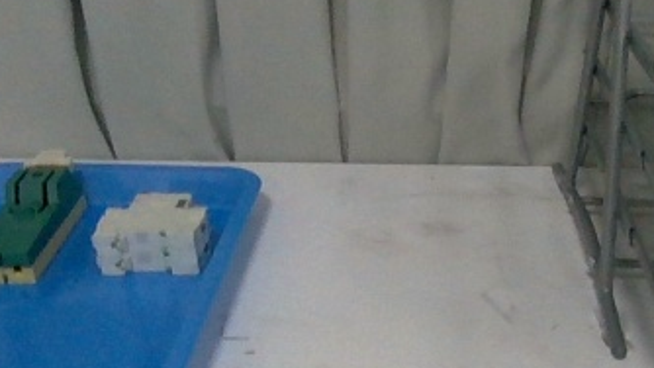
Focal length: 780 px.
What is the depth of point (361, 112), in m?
0.735
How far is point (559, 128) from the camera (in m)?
0.742
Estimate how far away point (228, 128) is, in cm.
75.5
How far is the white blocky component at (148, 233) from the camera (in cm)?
56.2
